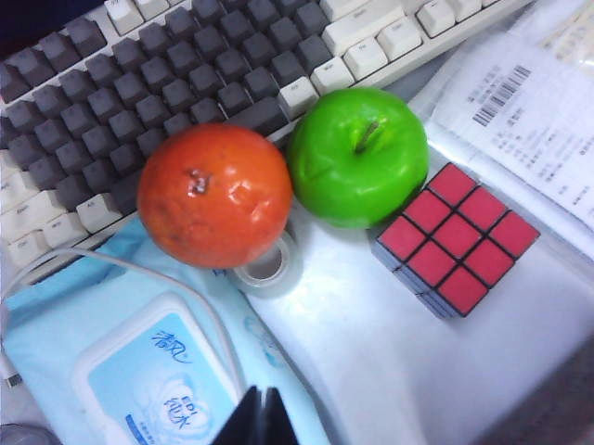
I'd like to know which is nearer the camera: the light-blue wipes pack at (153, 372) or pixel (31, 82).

the light-blue wipes pack at (153, 372)

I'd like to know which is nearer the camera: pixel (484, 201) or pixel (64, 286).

pixel (484, 201)

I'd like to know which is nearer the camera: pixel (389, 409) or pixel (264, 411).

pixel (264, 411)

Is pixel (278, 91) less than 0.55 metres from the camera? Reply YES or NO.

YES

